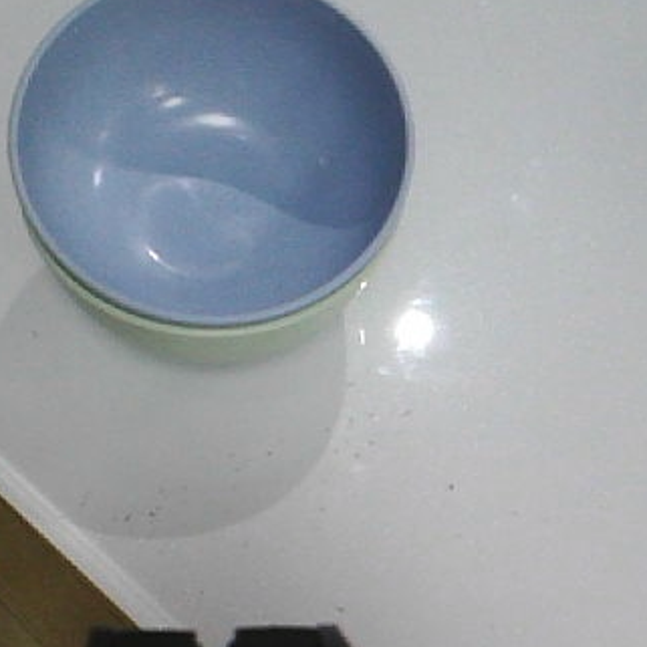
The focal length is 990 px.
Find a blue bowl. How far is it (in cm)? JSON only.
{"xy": [210, 125], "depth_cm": 38.6}
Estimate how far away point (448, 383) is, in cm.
37.1
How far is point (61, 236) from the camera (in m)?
0.348
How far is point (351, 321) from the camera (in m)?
0.384
